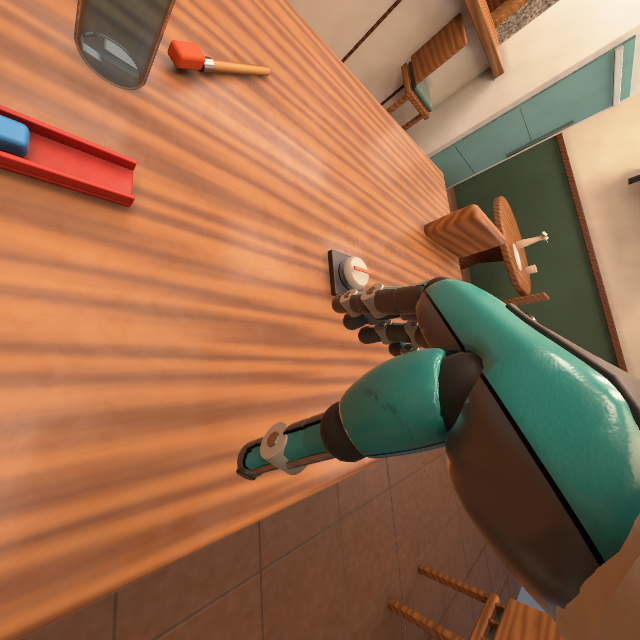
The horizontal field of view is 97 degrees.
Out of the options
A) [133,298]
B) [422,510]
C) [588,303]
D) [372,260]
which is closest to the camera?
[133,298]

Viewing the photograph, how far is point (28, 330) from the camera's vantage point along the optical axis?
28.2cm

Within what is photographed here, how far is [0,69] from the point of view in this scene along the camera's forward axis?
304mm

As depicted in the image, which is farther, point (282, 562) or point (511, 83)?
point (511, 83)

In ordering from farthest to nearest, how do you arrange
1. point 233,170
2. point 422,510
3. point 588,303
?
point 588,303 > point 422,510 > point 233,170

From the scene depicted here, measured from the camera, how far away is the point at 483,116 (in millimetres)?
2345

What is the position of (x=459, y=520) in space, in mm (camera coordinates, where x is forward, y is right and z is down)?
(2466, 1223, 1758)

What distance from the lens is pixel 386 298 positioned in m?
0.102

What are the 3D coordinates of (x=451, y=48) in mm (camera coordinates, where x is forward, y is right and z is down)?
(1983, 927, -1914)

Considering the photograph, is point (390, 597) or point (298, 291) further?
point (390, 597)

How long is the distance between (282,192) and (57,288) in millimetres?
410

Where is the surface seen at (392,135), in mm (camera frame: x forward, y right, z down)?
(1043, 269, -684)

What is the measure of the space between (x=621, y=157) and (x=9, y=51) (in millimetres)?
4854

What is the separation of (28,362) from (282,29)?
2.851 ft

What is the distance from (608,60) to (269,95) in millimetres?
2779

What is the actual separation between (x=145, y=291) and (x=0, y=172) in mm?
171

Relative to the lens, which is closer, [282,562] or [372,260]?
[372,260]

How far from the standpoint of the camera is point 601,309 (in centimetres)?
311.3

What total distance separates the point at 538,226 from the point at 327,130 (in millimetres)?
4013

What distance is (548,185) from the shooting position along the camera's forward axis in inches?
139.05

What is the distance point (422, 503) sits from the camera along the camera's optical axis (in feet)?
6.899

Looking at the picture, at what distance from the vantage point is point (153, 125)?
41.1cm

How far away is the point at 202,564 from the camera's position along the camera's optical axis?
3.336 ft
